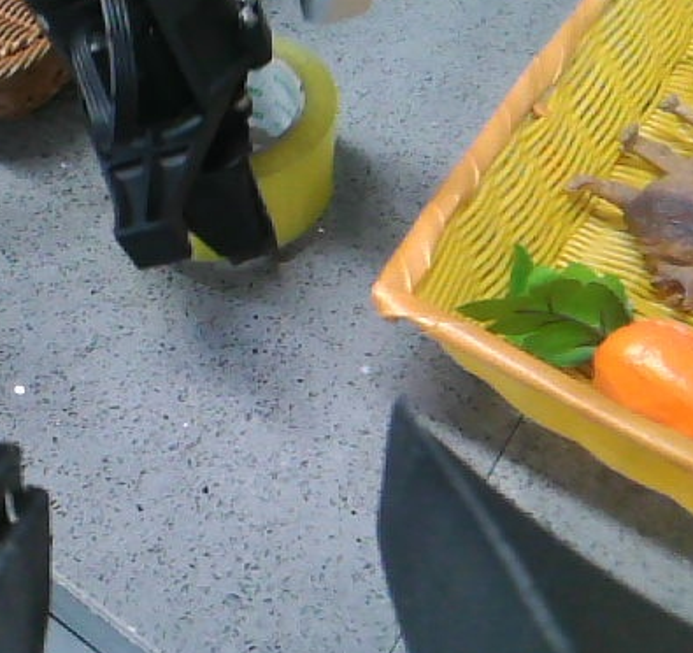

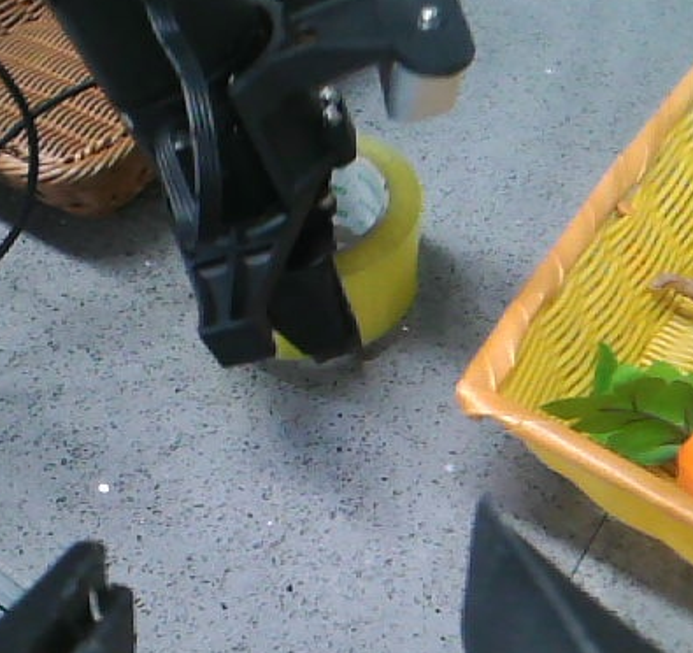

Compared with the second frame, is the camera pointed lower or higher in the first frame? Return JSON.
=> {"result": "lower"}
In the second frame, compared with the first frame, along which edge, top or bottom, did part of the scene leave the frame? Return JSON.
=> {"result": "bottom"}
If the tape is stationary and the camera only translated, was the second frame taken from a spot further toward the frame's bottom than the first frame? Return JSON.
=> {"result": "no"}
